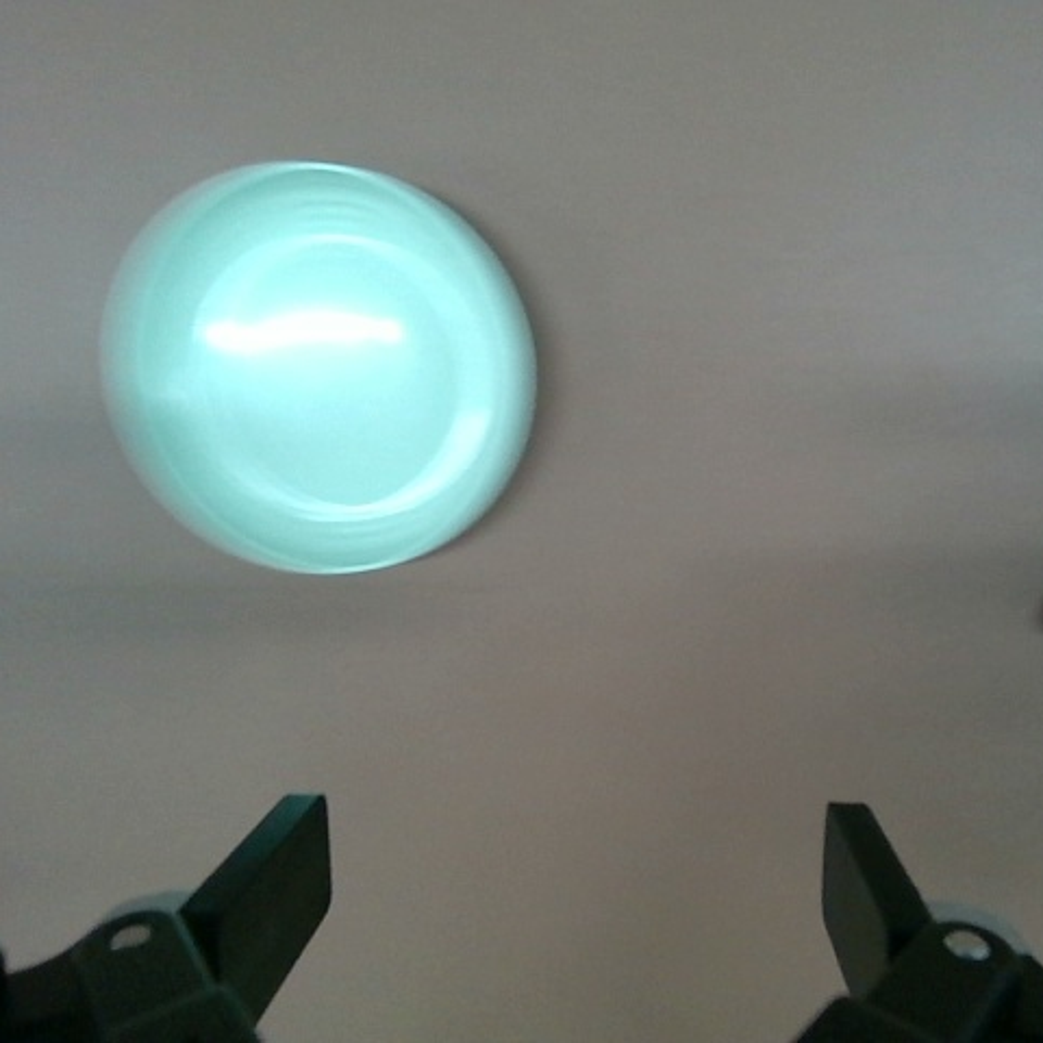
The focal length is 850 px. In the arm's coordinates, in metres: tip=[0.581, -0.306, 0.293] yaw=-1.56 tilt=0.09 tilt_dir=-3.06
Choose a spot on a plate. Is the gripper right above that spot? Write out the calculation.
Plate: at (322, 363)
Spot straight below the gripper: (608, 550)
Error right in the picture ≈ -0.143 m
Error up in the picture ≈ 0.102 m
Picture right, in the arm's axes = (cos(yaw), sin(yaw)) = (cos(-1.56), sin(-1.56)) = (0.011, -1.000)
Picture up, in the arm's axes = (-sin(yaw), cos(yaw)) = (1.000, 0.011)
Move = error right × picture right + error up × picture up = -0.143 × (0.011, -1.000) + 0.102 × (1.000, 0.011) = (0.100, 0.144) m
Target = tip + move = (0.581, -0.306) + (0.100, 0.144) = (0.681, -0.162) m
Distance to move = √(0.100² + 0.144²) = 0.175 m
Lined up (within 0.02 m)? 0.175 ≥ 0.02, so no
